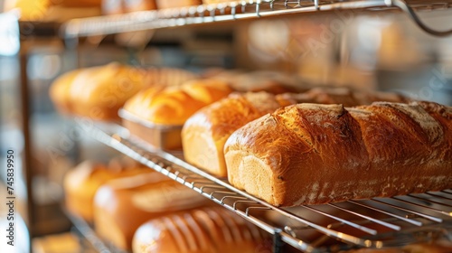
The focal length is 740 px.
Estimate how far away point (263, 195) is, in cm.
79.8
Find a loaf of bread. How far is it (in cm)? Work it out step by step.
Pixel: (247, 110)
Endpoints: (182, 139), (404, 98)
Size in the image = √((404 - 182)² + (139 - 98)²) = 226 px
Actual size ≈ 28.1 cm
Distance = focal length · actual size / size in the image = 740 · 28.1 / 226 = 92.0 cm
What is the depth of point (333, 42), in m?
1.69
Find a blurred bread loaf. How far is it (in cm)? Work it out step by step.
Pixel: (106, 89)
Endpoints: (51, 98), (191, 74)
Size in the image = √((191 - 51)² + (98 - 74)²) = 142 px
Actual size ≈ 24.5 cm
Distance = focal length · actual size / size in the image = 740 · 24.5 / 142 = 127.7 cm
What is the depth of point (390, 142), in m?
0.80
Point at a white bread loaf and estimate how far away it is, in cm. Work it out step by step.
Pixel: (138, 204)
Endpoints: (94, 220), (197, 192)
Size in the image = √((197 - 94)² + (220 - 192)²) = 107 px
Actual size ≈ 17.1 cm
Distance = focal length · actual size / size in the image = 740 · 17.1 / 107 = 118.3 cm
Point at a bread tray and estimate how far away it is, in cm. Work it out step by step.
Pixel: (153, 131)
Endpoints: (118, 114), (181, 143)
Size in the image = √((181 - 118)² + (143 - 114)²) = 69 px
Actual size ≈ 9.5 cm
Distance = focal length · actual size / size in the image = 740 · 9.5 / 69 = 101.9 cm
